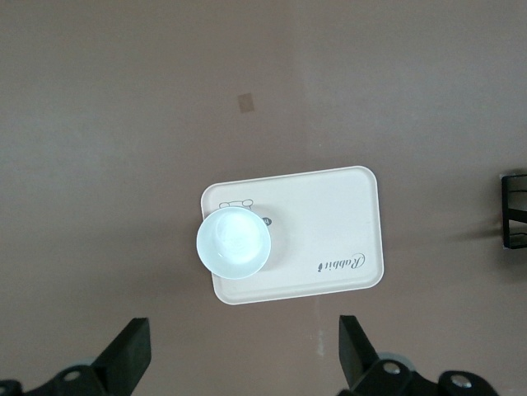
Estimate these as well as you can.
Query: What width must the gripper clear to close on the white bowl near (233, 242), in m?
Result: 0.118 meters
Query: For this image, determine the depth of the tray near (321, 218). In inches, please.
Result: 22.1 inches
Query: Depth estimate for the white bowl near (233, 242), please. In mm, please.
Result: 551 millimeters
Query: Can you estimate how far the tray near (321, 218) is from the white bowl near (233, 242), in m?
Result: 0.160 meters
